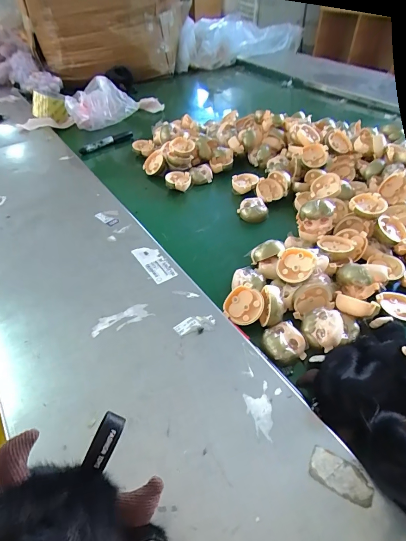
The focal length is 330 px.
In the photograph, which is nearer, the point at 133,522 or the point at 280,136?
the point at 133,522

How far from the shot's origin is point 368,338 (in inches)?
14.46

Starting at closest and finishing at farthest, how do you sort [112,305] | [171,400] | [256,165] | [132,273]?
[171,400]
[112,305]
[132,273]
[256,165]

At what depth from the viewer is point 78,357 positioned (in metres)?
0.35

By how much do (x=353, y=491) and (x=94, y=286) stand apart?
0.34 meters

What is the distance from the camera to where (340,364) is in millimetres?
319

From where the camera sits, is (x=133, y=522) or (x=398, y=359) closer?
(x=133, y=522)

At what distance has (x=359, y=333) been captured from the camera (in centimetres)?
37.9

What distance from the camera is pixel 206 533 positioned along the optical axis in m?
0.24

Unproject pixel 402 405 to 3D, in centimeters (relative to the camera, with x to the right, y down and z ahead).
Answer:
(18.3, 12.4, 30.0)

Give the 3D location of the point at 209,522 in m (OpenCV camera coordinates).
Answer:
(0.005, 0.190, 0.246)

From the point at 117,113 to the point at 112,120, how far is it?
23 millimetres

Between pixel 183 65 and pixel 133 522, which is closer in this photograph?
pixel 133 522

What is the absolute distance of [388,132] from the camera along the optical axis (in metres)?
0.68

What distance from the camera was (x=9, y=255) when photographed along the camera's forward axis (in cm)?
46.1

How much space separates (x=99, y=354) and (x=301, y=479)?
8.76 inches

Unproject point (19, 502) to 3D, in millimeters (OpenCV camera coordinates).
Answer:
(-82, 104, 147)

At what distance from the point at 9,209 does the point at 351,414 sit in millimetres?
561

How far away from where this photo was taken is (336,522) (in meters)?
0.24

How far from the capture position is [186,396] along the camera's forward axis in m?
0.32

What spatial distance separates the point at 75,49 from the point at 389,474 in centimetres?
126.8

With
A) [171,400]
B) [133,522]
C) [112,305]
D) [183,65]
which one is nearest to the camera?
[133,522]

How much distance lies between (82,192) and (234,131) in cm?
35.1
